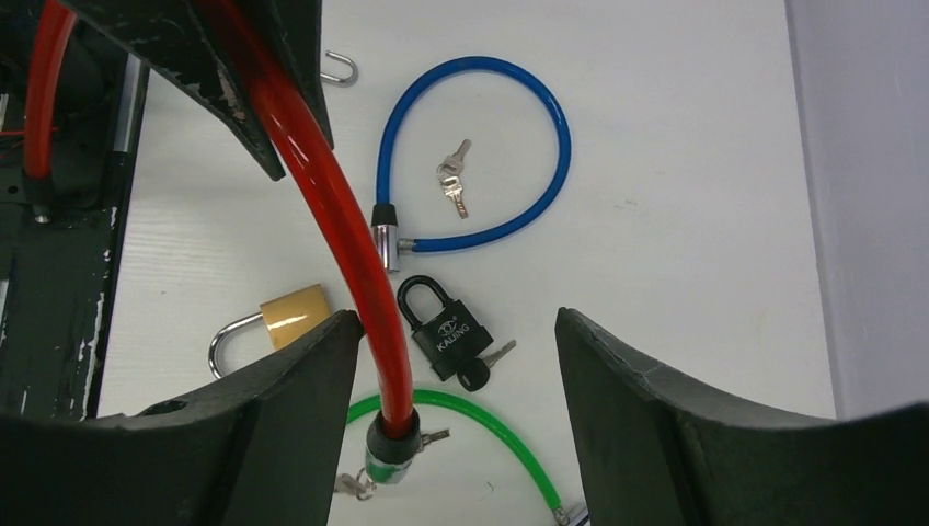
gripper opening for the black padlock seen at 452,339 - 5.1 cm
the key seen at 476,372 ↔ the black padlock seen at 452,339 distance - 4.2 cm
the black padlock seen at 452,339 major axis length - 8.8 cm
